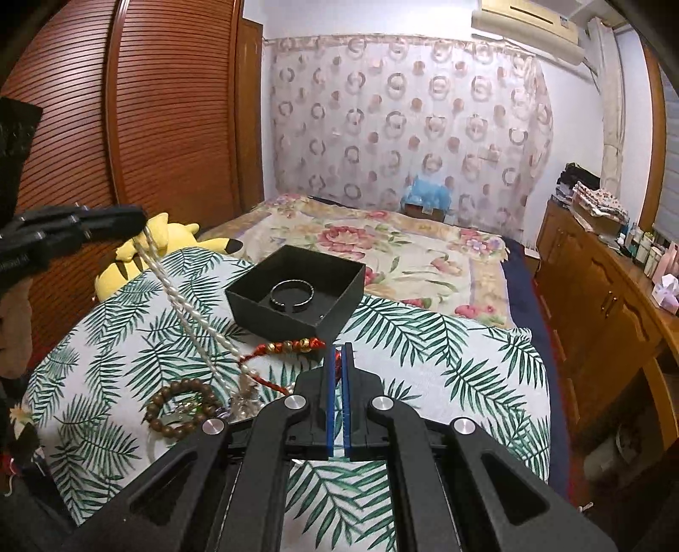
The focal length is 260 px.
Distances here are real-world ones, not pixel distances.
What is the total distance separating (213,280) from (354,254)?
71.3 cm

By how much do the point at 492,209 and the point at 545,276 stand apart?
653mm

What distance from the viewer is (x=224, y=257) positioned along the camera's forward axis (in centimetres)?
45.6

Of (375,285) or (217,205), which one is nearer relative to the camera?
(375,285)

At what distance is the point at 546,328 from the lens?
69.2 centimetres

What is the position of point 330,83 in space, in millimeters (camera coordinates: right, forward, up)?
(-65, 1625, 1614)

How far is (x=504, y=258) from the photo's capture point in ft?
3.52

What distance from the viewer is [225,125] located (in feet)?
3.54

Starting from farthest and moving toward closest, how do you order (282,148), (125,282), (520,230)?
1. (282,148)
2. (520,230)
3. (125,282)

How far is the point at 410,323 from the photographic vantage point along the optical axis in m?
0.33

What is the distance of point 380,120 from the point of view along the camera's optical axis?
5.547 feet

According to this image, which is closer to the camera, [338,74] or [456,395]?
[456,395]

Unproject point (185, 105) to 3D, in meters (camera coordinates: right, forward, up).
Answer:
(-0.682, 0.807, 0.808)

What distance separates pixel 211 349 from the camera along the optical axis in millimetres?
284

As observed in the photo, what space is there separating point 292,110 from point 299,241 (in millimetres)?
1494

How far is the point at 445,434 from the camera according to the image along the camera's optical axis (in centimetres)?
6.7

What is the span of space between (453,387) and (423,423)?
212 mm

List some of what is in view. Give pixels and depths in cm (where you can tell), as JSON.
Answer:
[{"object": "red bracelet", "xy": [293, 346]}, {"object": "black box", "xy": [297, 289], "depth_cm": 37.7}, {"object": "pearl necklace", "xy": [187, 314]}, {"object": "leaf-print cloth", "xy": [425, 340], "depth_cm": 30.4}]
